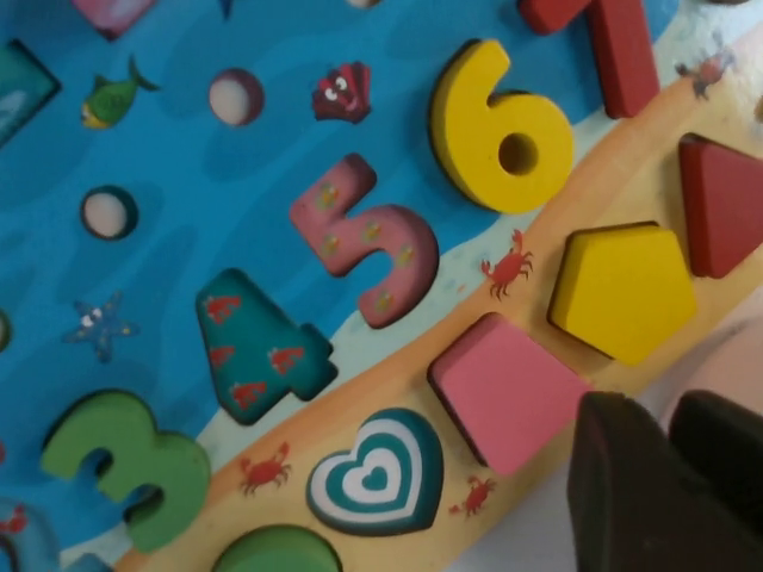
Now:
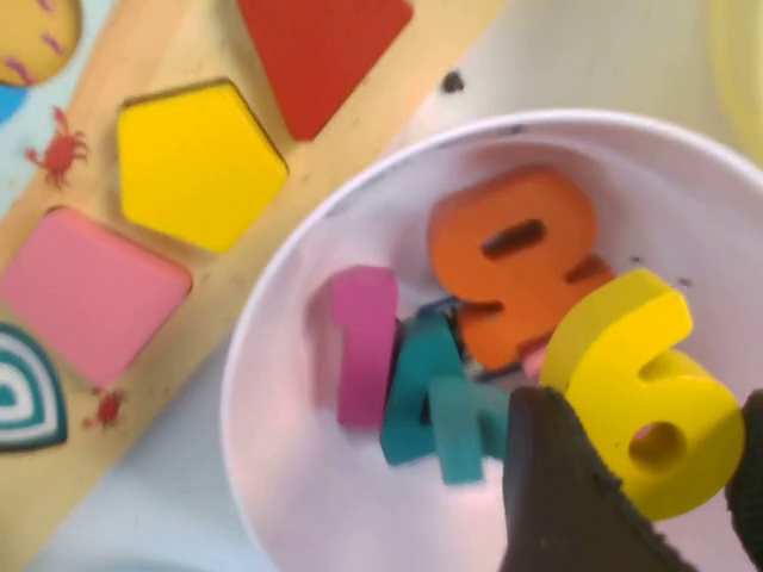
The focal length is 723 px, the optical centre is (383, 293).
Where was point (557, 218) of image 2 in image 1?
out of view
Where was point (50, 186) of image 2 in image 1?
[492, 295]
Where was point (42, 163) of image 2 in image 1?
[491, 275]
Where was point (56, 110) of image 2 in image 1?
[516, 233]
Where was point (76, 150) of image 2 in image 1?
[522, 268]
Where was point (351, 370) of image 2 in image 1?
hidden
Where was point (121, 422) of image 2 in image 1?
[482, 510]
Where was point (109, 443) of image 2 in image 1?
[467, 530]
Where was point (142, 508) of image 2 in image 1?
out of view
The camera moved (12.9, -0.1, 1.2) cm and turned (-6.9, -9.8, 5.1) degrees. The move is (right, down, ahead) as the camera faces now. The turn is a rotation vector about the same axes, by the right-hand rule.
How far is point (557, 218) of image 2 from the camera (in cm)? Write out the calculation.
Match in image 1: out of view, so can't triangulate
Depth ≈ 15.8 cm
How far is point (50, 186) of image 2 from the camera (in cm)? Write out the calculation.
Match in image 1: (492, 295)
Lens distortion: small
Without the rotation = (492, 295) rotated by (6.9, 9.8, -5.1) degrees = (620, 190)
Disparity in x = 620 - 50 = 570 px
Pixels from centre = 620 - 383 = 237 px
Depth = (focal length × move right - pixels from centre × move ahead) / disparity = (723 × 12.9 - 237 × 1.2) / 570 = (9326.7 - 284.4) / 570 = 9042.3 / 570 = 15.9 cm
